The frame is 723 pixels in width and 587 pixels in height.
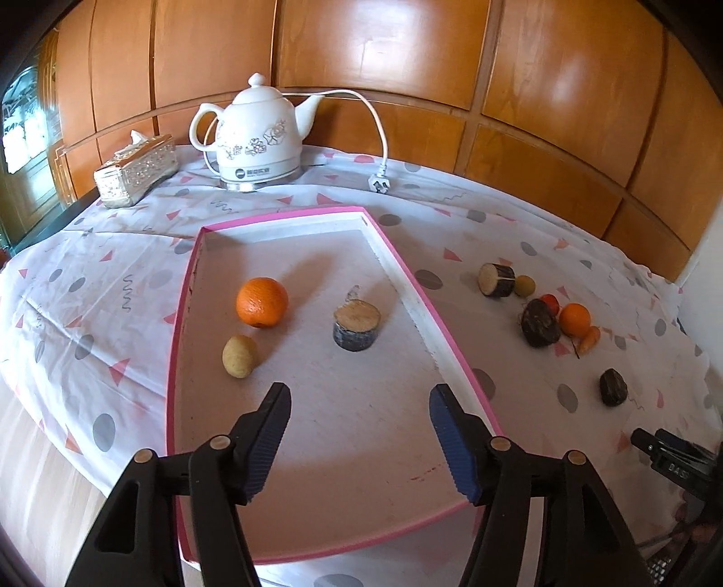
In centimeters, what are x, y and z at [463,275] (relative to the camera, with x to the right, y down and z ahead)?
(11.7, -4.4, 29.3)

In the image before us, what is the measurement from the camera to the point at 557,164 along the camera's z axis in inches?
14.82

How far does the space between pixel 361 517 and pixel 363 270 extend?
0.214 m

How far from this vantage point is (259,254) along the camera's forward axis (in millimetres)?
273

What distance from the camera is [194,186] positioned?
1.322 feet

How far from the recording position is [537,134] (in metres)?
0.351

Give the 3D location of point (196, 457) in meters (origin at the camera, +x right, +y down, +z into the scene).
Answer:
(-0.047, 0.041, 0.062)

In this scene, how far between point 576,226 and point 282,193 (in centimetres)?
59.3

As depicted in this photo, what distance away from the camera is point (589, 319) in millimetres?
237

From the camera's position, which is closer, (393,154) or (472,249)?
(472,249)

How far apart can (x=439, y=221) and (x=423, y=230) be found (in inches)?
1.54

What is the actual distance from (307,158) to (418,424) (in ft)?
1.632

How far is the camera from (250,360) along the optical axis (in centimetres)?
17.2

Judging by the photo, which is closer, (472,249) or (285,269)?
(285,269)

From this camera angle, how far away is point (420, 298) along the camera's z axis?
21.7cm

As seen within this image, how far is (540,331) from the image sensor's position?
0.737 feet

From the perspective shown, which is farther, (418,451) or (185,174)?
(185,174)

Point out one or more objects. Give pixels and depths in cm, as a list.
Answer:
- yellow-brown fruit [240, 356]: 16.9 cm
- pink-rimmed tray [409, 289]: 23.1 cm
